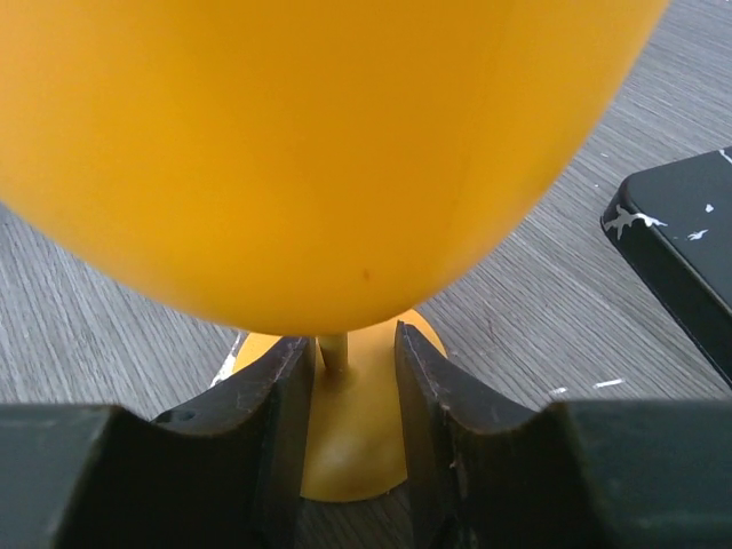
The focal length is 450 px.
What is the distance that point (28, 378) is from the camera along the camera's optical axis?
157mm

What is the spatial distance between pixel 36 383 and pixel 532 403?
170 millimetres

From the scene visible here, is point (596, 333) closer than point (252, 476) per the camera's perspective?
No

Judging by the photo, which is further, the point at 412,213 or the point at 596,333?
the point at 596,333

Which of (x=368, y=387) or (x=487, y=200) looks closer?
(x=487, y=200)

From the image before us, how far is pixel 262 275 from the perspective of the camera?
0.062 meters

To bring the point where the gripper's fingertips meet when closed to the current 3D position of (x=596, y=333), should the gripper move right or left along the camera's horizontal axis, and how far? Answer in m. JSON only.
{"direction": "right", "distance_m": 0.086}

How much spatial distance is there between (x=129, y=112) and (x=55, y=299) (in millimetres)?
166

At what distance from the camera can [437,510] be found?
6.9 centimetres

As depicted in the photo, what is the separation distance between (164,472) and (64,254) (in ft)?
0.601

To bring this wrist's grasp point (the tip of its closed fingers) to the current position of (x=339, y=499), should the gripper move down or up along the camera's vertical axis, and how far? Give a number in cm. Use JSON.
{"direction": "down", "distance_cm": 4.5}

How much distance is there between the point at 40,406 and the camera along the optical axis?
0.115 ft

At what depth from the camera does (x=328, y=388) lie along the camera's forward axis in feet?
0.462

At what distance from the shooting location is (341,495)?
12.8 cm

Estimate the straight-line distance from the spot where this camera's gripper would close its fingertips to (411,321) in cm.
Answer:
2.2

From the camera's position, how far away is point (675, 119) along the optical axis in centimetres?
22.1

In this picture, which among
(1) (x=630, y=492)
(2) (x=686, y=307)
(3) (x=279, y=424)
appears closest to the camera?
(1) (x=630, y=492)

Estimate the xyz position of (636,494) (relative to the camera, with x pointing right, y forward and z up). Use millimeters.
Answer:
(19, 31, -15)

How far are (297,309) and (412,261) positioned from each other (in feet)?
0.064

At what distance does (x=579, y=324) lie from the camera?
16.0 cm

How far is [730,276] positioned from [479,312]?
0.267 feet

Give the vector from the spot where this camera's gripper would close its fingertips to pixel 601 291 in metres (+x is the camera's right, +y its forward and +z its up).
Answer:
(0.093, 0.018, 0.014)

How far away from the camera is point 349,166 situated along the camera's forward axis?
0.164ft

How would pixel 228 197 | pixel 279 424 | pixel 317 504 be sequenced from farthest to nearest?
pixel 317 504 → pixel 279 424 → pixel 228 197

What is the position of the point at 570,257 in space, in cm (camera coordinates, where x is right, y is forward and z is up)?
(8.3, 17.7, 0.9)

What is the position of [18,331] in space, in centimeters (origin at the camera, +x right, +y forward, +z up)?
(-12.9, 16.8, -1.9)

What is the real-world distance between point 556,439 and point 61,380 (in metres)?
0.173
